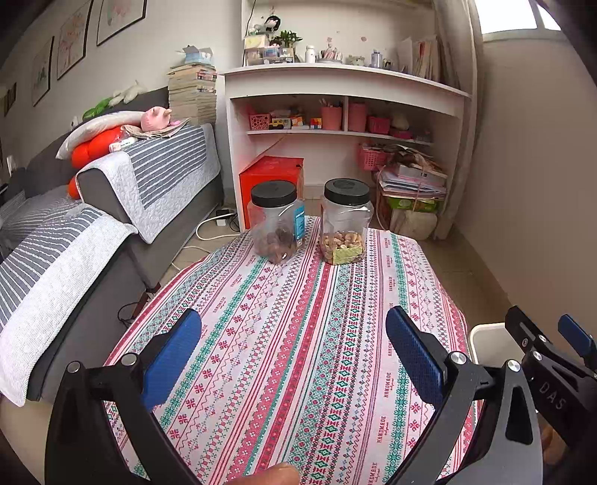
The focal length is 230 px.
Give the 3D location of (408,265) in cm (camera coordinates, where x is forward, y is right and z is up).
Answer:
(47.9, 26.3, -4.2)

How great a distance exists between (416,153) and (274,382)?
1.01 metres

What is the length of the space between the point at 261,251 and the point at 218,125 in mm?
973

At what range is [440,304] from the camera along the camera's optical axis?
0.39 metres

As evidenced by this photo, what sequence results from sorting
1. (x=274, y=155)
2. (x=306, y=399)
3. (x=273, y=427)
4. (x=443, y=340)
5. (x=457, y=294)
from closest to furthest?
1. (x=273, y=427)
2. (x=306, y=399)
3. (x=443, y=340)
4. (x=457, y=294)
5. (x=274, y=155)

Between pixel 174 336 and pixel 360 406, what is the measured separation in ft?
0.94

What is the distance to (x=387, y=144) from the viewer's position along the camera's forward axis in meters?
1.08

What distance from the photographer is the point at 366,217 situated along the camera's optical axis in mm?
439

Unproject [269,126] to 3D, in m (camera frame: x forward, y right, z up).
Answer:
(1.034, -0.121, 0.604)

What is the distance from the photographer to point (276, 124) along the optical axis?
3.365 ft

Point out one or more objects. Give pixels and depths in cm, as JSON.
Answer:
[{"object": "worktop", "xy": [291, 336], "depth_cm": 35.7}, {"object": "sofa", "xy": [112, 224], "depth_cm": 49.0}]

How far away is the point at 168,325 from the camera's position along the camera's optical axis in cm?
36.2

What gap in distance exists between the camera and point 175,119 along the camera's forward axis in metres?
0.89

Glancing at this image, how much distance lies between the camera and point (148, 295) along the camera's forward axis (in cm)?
73.7

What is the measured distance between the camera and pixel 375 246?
0.54 m

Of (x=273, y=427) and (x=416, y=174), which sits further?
(x=416, y=174)

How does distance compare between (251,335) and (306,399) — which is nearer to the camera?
(306,399)
